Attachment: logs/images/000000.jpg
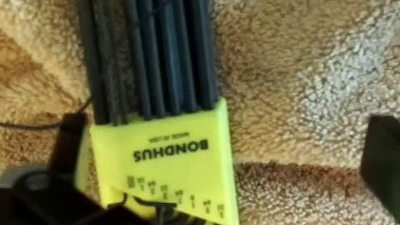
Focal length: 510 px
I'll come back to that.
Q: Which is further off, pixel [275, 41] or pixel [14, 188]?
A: pixel [275, 41]
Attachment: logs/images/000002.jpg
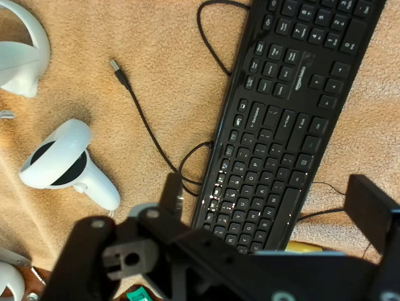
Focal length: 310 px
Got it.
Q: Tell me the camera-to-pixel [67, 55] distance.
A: 36.4 cm
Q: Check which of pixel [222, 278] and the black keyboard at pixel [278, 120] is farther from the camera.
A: the black keyboard at pixel [278, 120]
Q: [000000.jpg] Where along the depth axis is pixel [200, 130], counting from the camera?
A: 17.6 cm
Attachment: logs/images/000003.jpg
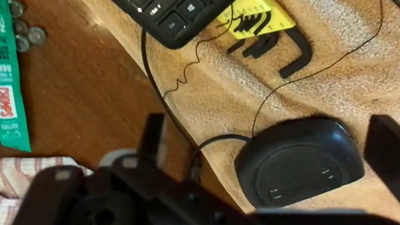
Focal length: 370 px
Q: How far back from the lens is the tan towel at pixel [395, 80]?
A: 38.5 cm
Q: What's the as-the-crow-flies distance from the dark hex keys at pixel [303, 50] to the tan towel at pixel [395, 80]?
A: 10.1 cm
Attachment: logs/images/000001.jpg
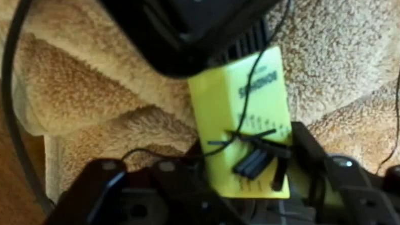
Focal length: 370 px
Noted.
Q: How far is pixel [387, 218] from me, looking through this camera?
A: 9.4 cm
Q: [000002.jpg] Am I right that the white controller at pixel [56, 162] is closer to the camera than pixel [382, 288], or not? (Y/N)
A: N
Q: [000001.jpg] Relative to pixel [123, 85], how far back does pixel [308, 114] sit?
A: 6.4 cm
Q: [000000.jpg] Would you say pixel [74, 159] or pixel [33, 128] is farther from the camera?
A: pixel [33, 128]
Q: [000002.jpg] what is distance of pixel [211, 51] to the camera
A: 35.0 cm
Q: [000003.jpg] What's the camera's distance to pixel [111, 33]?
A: 38.7 cm
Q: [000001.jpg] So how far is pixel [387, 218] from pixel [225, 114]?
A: 6.9 cm
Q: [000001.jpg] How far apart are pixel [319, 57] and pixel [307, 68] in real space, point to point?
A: 1.0 cm
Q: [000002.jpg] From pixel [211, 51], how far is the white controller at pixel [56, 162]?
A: 20.8 cm
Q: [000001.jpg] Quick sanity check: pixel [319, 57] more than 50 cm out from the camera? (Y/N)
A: N
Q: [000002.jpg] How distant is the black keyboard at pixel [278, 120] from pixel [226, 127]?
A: 6.2 cm
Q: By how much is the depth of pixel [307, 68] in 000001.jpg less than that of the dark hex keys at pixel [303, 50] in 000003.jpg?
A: 15.2 cm
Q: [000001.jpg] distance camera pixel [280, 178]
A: 15.3 cm
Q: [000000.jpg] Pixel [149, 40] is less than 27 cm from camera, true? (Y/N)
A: Y
